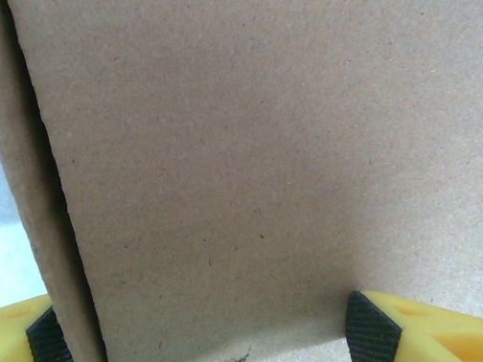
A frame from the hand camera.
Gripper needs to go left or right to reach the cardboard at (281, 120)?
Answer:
right
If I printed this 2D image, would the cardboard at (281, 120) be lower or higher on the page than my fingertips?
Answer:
higher
